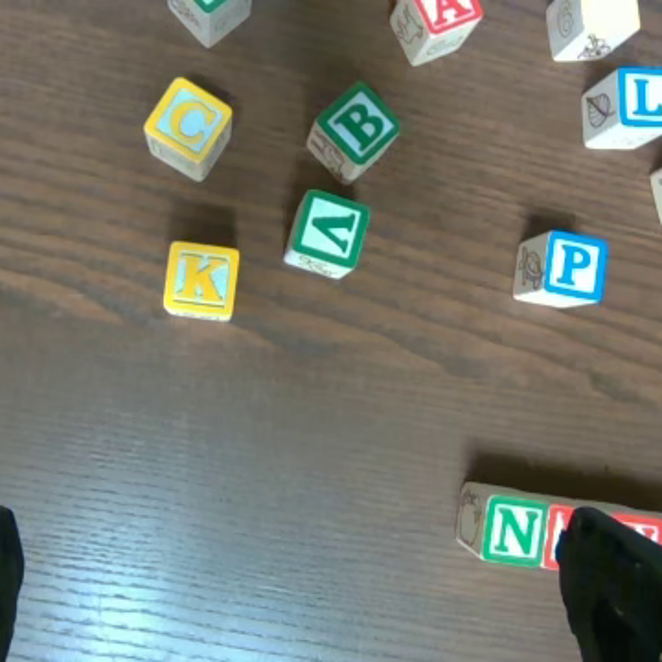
Prompt: If the wrist rolled 180 degrees so the camera is upside down, would the yellow-topped cube at pixel <201, 265> show up to the right or left of the wooden cube at pixel <631, 102>?
Response: right

Prompt: Pulling a blind down over this picture from the top, which disappears first: the yellow-topped cube at pixel <201, 265> or the wooden cube at pixel <631, 102>?
Response: the wooden cube

Prompt: From the camera's view, would pushing the yellow-topped cube at pixel <201, 265> on its left side make it slide toward the wooden cube at pixel <631, 102>?
Response: yes

Prompt: Cropping slivers off the image's lower edge, which object is lost sooner, the yellow-topped cube at pixel <201, 265> or the wooden cube at pixel <631, 102>?
Response: the yellow-topped cube

